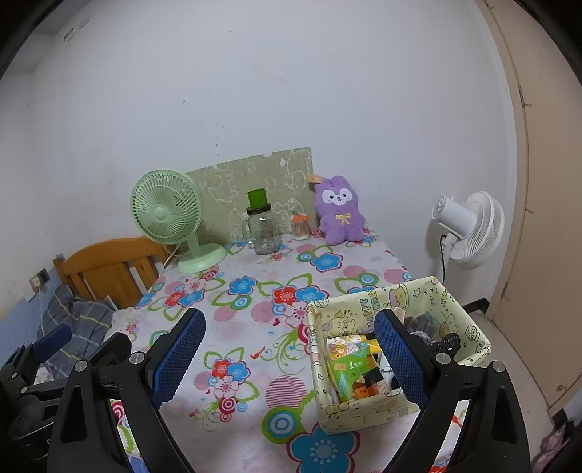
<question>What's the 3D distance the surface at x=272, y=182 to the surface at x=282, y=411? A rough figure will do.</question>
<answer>approximately 65 centimetres</answer>
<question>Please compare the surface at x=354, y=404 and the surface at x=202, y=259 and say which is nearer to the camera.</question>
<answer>the surface at x=354, y=404</answer>
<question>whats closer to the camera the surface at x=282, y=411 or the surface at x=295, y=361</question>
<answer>the surface at x=282, y=411</answer>
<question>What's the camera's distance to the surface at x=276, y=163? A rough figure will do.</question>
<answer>approximately 69 centimetres</answer>
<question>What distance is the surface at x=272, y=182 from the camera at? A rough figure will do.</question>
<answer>approximately 72 centimetres</answer>
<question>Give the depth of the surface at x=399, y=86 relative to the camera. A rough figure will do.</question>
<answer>approximately 56 centimetres</answer>
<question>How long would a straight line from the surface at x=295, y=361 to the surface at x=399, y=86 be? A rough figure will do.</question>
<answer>approximately 87 centimetres</answer>
